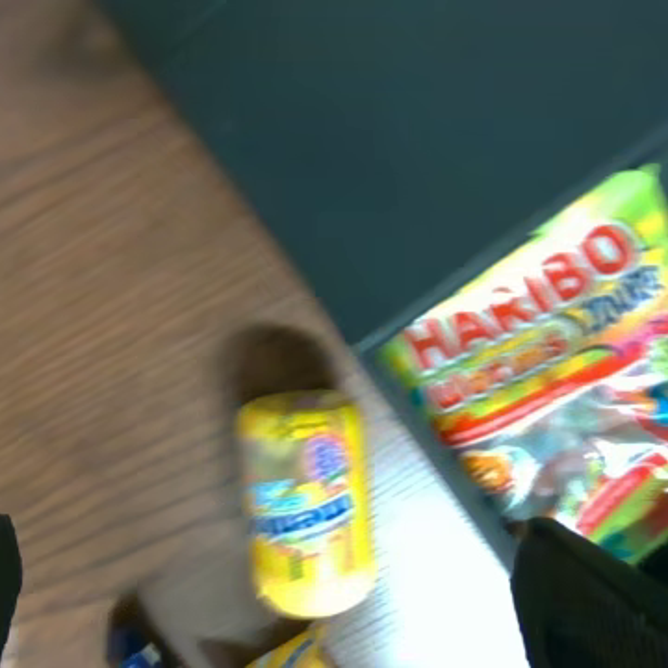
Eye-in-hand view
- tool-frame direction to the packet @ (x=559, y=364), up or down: Down
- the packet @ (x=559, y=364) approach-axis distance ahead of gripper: 16.6 centimeters
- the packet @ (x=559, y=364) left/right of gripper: Right
